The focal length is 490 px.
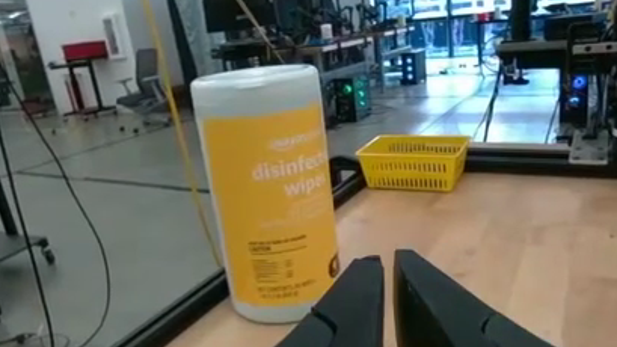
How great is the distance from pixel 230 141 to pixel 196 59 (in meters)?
5.40

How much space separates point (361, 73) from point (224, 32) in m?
1.46

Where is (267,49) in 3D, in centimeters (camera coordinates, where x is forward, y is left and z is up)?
(463.6, 37.4, 116.6)

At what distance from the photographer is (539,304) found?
0.41m

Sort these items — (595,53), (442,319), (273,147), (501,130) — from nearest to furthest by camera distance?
1. (442,319)
2. (273,147)
3. (595,53)
4. (501,130)

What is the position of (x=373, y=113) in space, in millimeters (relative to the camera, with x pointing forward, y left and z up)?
(4793, -644, 584)

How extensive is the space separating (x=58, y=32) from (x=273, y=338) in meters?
6.71

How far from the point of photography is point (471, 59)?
532.9 cm

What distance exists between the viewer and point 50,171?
466.1 cm

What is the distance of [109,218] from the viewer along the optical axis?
10.984ft

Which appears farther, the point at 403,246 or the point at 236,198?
the point at 403,246

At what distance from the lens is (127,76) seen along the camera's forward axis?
6246 millimetres

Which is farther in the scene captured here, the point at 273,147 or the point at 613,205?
the point at 613,205

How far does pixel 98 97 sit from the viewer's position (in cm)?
630.8

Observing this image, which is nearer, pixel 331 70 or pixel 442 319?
pixel 442 319

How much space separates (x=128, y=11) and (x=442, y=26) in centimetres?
372.2

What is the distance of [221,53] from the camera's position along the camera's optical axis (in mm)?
4802

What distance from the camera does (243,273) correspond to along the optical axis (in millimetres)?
425

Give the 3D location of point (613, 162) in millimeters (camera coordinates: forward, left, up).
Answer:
(651, -423, 16)

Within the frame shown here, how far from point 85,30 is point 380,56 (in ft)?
11.82

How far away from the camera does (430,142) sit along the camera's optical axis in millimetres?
774

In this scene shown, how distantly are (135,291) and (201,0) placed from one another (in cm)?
335.6

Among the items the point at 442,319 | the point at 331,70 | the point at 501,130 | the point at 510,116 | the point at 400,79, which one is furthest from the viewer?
the point at 400,79
